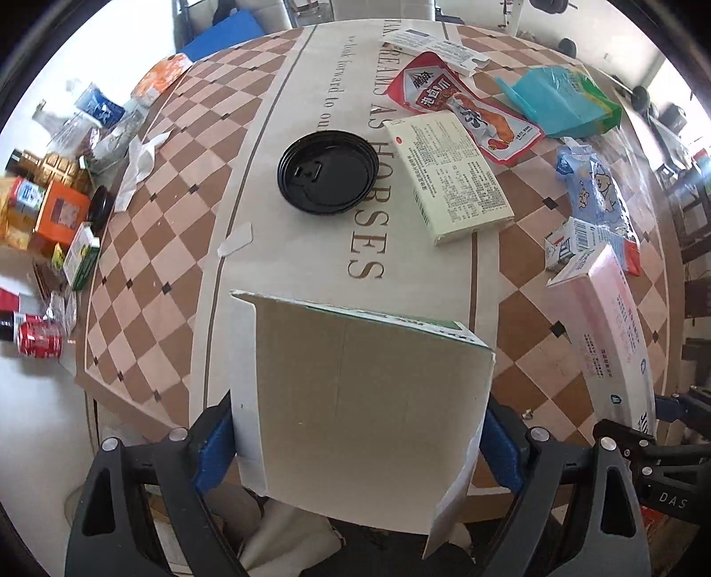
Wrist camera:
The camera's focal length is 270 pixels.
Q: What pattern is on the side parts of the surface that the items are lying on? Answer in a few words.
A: Brown and beige checkered diamonds
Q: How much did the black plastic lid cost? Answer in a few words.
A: Can't tell from the photo
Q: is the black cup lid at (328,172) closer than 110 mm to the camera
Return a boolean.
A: False
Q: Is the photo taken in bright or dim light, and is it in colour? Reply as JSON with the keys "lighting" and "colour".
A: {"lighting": "bright", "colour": true}
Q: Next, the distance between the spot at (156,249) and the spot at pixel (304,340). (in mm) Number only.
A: 307
